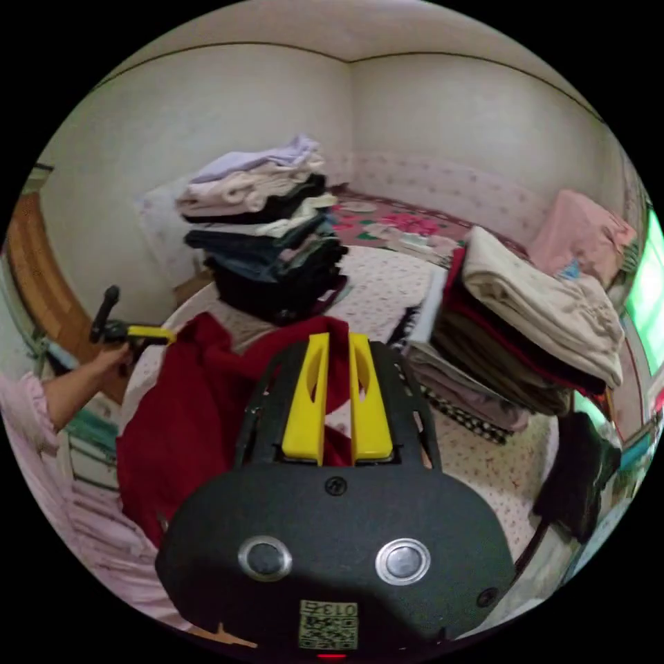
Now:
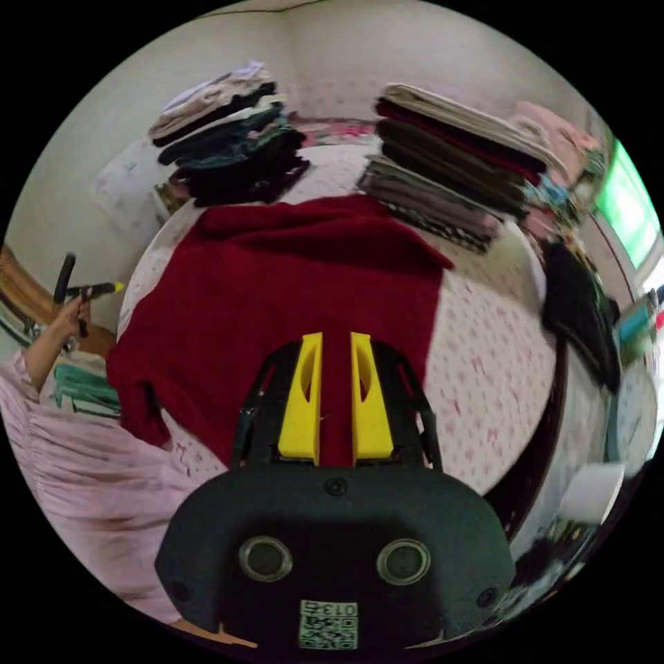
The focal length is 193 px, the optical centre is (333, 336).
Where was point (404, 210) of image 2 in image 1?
[435, 396]
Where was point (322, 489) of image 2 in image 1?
on the gripper
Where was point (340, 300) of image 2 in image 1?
hidden
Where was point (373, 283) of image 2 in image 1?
hidden
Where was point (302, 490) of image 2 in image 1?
on the gripper
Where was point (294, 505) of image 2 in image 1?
on the gripper
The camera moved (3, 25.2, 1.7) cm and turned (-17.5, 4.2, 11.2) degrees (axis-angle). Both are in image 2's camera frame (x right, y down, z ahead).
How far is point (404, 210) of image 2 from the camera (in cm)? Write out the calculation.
In image 1: (435, 396)
Lens distortion: too large to triangulate
Estimated depth ~ 36.4 cm
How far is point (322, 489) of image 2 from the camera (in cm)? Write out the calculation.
In image 1: it moves with the camera, so can't triangulate
Estimated depth ~ 4.4 cm
